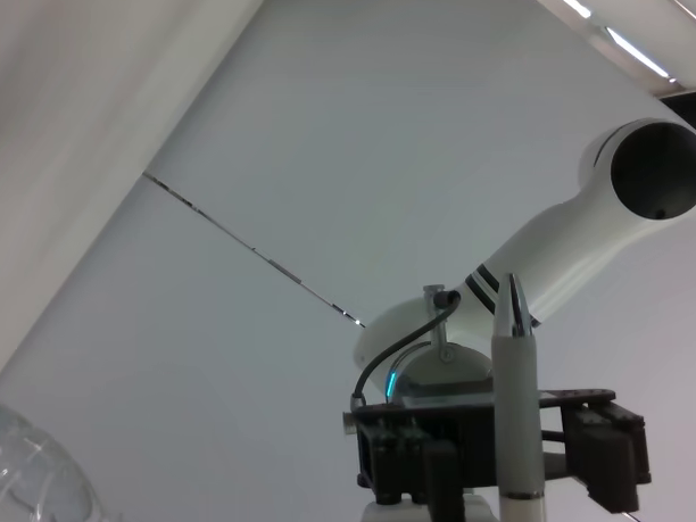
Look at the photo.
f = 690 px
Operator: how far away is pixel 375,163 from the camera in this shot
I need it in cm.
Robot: ~75.4 cm
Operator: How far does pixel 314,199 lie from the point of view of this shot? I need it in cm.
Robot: ~76.0 cm
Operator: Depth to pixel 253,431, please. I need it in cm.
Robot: ~78.7 cm
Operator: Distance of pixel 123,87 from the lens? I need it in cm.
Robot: ~47.5 cm
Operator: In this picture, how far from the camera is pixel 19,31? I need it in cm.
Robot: ~29.5 cm
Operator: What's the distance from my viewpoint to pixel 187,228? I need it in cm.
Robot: ~76.5 cm
